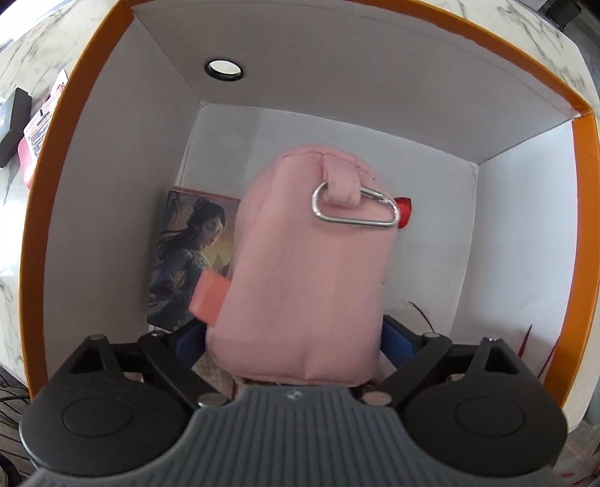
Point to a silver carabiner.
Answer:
(354,210)

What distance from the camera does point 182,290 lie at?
0.147 m

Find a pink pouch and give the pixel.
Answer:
[300, 262]

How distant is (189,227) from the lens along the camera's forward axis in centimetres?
14.8

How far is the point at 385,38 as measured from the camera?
0.302ft

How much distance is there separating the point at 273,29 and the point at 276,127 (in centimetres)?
7.9

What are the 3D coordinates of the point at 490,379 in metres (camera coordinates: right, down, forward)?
(0.055, 0.036, 0.058)

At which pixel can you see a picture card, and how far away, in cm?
[188, 255], 14.8 cm

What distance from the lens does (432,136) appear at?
0.536ft

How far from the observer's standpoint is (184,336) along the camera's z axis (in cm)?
10.1

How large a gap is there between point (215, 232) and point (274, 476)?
128 millimetres

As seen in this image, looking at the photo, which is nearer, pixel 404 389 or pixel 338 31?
pixel 404 389

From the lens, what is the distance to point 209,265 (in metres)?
0.147

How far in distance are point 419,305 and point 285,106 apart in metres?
0.164

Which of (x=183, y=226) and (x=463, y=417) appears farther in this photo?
(x=183, y=226)

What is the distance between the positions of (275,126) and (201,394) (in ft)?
0.538

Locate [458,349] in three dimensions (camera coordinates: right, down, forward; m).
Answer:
(0.058, 0.035, 0.081)

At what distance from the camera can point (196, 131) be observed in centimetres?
17.7

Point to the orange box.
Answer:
(68, 157)

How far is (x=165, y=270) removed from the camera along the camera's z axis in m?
0.148

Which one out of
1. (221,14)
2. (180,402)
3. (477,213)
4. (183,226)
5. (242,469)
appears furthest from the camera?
(477,213)
